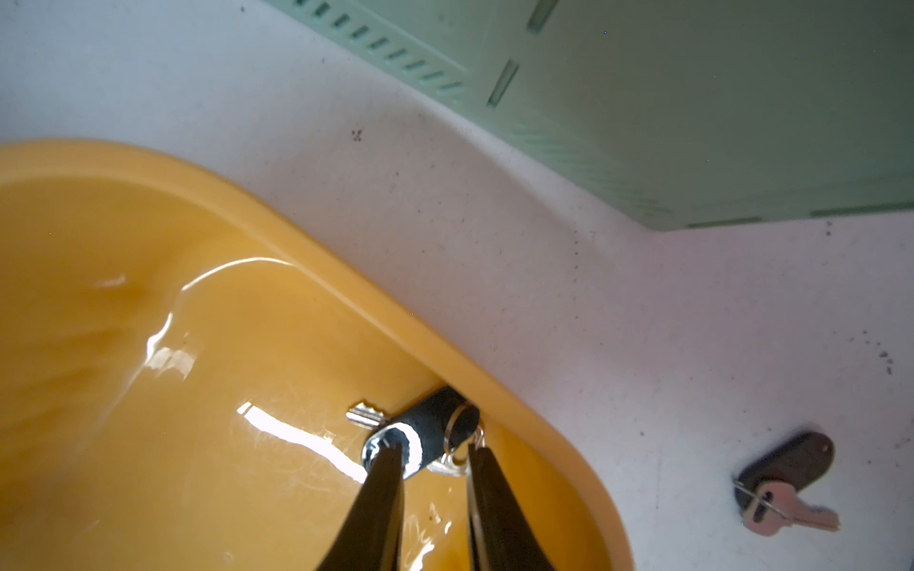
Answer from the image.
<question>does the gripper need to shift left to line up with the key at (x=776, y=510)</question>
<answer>no</answer>
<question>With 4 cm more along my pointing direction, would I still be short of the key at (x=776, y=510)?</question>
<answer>no</answer>
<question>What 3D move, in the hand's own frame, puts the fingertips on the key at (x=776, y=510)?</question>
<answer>right: 14.8 cm; down: 5.9 cm; forward: 2.4 cm</answer>
